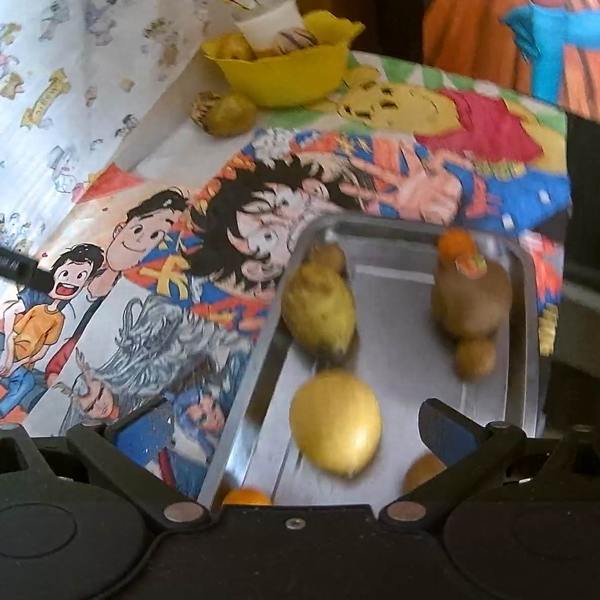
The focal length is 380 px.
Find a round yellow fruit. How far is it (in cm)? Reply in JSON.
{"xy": [335, 420], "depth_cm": 20.1}
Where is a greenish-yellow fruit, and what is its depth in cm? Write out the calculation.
Location: (320, 309)
Edges: (304, 348), (335, 272)
Size in pixels = sqrt((335 - 304)^2 + (348 - 272)^2) = 82 px
Actual size ≈ 5.5 cm
Distance from the camera = focal length * actual size / size in pixels = 380 * 5.5 / 82 = 25.5 cm
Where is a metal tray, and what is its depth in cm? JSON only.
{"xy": [522, 286], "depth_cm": 25.9}
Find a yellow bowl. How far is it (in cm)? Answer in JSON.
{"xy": [286, 70], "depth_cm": 38.3}
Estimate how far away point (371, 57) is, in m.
0.50
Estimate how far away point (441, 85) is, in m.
0.45
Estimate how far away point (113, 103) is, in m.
0.36
